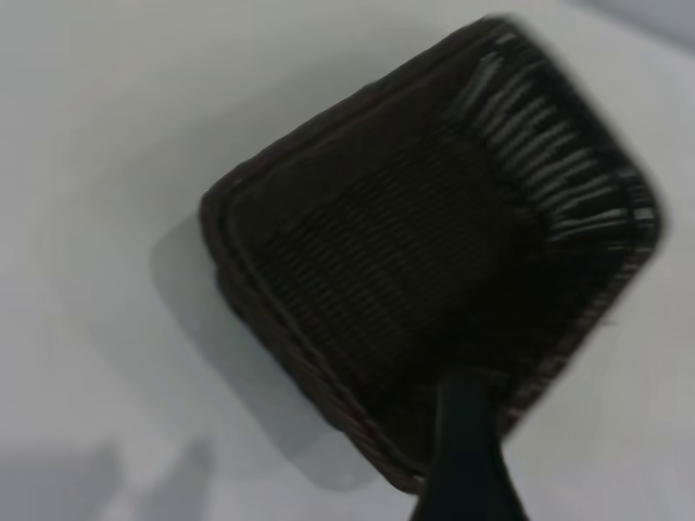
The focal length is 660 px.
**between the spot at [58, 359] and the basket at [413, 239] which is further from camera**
the basket at [413, 239]

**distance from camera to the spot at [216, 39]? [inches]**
20.1 in

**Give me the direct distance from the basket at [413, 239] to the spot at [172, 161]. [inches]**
7.2 in

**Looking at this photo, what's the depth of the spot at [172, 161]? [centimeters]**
46.9 cm

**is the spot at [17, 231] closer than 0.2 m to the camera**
nope

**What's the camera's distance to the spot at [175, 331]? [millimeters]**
435 mm

